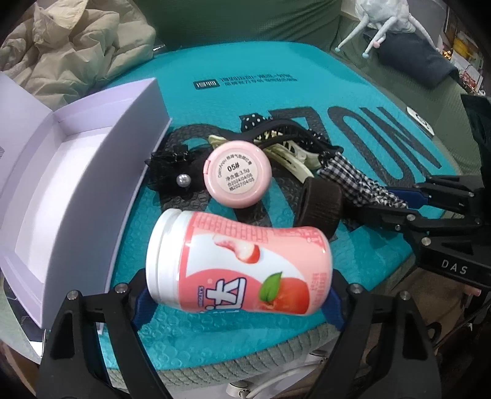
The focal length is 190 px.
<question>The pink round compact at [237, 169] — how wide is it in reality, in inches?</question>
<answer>about 1.9in</answer>
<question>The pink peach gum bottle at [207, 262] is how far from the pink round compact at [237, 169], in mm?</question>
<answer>about 76mm</answer>
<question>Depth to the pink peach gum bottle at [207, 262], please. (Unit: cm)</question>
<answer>about 7.0cm</answer>
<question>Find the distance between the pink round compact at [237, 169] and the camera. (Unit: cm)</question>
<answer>about 13.1cm</answer>
